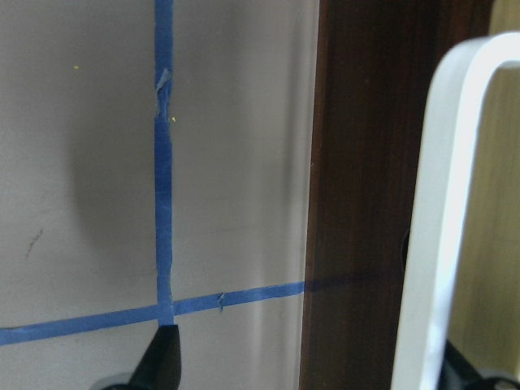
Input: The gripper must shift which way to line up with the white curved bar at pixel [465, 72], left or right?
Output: Going by the photo, right.
